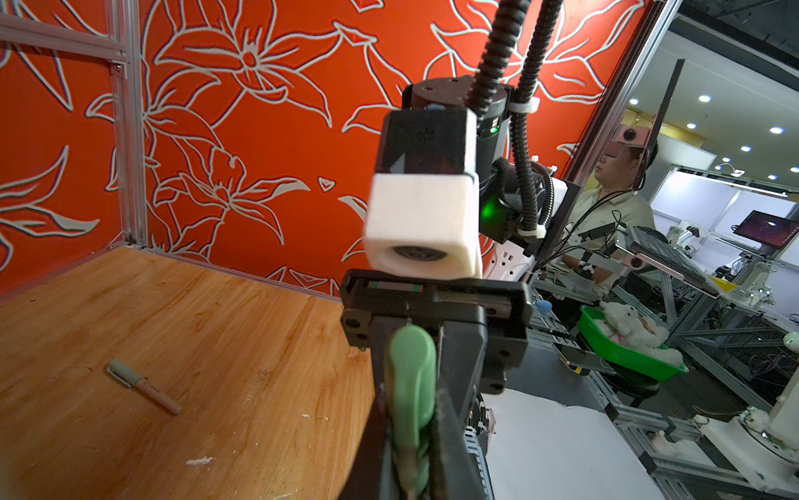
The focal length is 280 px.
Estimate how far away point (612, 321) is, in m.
1.170
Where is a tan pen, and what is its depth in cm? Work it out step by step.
Position in the image: (120, 372)
Edges: (108, 364), (180, 411)
Apparent span = √((180 − 108)² + (411 − 364)²) = 86 px
Actual span ≈ 13.0 cm
Depth = focal length × actual span ÷ apparent span = 280 × 13.0 ÷ 86 = 42.3 cm
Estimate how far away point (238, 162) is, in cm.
67.0
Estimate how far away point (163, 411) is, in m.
0.391
